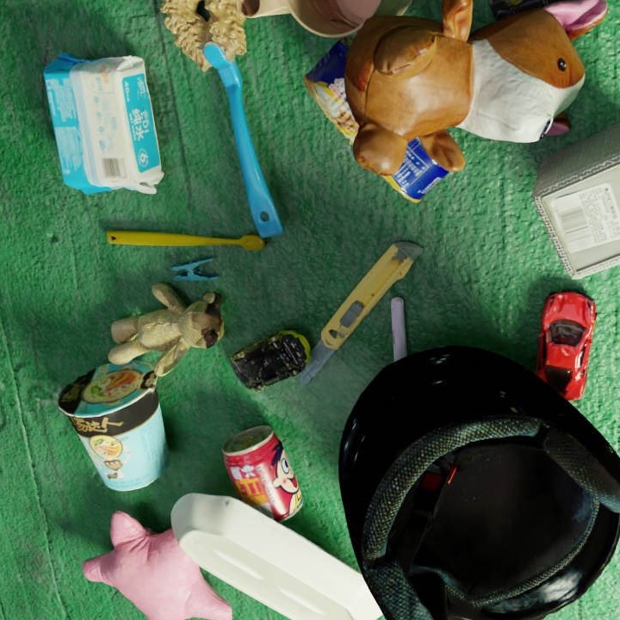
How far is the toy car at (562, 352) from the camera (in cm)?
72.3
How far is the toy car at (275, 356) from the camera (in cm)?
83.5
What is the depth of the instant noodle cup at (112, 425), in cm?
89.7
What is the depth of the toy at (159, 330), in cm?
85.7
